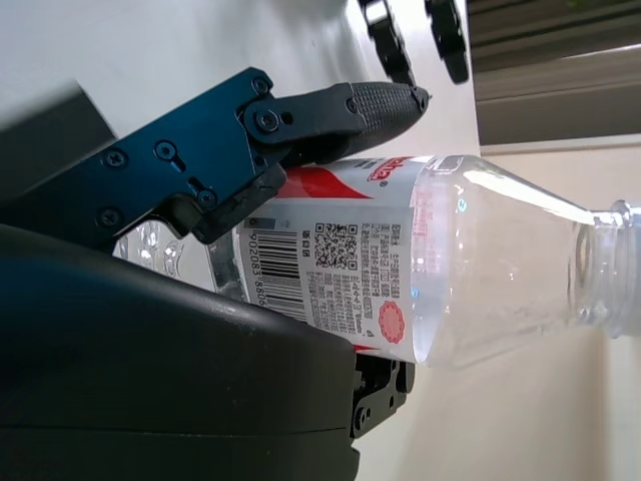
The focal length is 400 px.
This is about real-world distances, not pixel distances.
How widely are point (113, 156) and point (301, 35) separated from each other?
0.282 meters

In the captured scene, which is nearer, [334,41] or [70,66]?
[70,66]

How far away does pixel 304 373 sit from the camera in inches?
2.89

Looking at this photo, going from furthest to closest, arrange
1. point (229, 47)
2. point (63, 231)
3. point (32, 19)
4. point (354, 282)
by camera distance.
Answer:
point (229, 47) > point (32, 19) > point (354, 282) > point (63, 231)

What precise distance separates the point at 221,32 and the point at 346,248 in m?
0.214

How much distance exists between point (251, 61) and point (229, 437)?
0.843ft

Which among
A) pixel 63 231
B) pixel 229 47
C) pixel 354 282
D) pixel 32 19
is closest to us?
pixel 63 231

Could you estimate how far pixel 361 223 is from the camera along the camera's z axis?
0.090m

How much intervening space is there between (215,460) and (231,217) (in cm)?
4.5

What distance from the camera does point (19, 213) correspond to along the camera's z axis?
6.3cm

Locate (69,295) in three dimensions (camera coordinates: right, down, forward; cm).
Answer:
(-3.3, 0.7, 5.0)

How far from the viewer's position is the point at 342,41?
1.169 feet

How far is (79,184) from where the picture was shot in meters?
0.067

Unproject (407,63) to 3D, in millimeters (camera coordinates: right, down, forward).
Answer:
(82, -186, 411)

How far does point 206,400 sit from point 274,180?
0.047 m

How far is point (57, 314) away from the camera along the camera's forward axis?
0.160 ft

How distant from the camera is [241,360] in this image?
0.064 metres

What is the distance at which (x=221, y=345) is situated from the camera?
6.2 centimetres

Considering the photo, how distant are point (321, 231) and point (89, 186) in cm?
4.8

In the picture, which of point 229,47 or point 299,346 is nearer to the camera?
point 299,346

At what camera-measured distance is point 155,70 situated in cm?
20.9

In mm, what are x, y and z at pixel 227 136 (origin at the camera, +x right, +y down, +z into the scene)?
(-21, -21, 81)

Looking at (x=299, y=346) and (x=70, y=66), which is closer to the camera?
(x=299, y=346)
